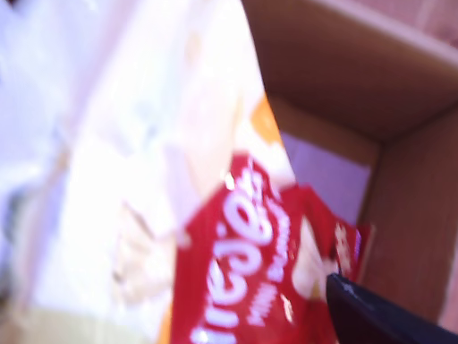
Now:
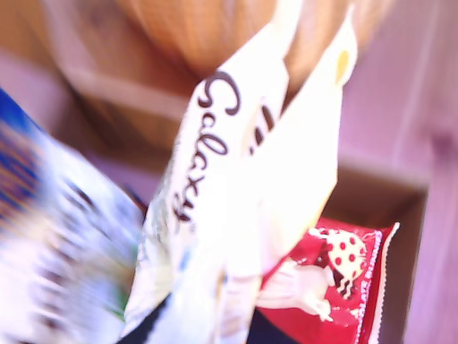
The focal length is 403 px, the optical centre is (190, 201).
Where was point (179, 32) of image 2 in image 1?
out of view
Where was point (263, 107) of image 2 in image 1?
out of view
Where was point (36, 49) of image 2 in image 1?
out of view
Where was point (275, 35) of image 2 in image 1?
out of view
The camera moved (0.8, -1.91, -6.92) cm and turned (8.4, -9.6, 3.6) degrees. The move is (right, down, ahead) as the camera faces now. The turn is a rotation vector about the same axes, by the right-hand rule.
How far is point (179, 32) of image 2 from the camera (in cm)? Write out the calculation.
In image 1: out of view, so can't triangulate
Depth by eye ≈ 25.1 cm
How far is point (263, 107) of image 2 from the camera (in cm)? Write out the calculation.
In image 1: out of view, so can't triangulate
Depth by eye ≈ 9.6 cm
